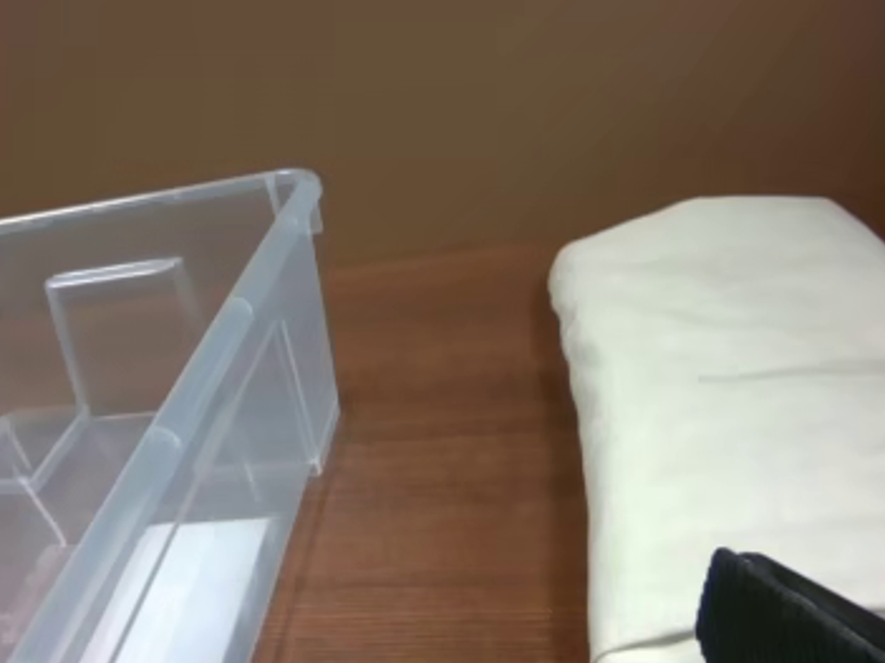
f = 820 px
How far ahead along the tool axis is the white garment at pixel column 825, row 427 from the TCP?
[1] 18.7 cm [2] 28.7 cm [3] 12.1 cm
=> 1
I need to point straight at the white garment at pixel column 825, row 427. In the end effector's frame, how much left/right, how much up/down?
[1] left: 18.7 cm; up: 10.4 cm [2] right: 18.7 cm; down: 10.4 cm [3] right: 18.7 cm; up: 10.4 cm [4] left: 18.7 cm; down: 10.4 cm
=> 2
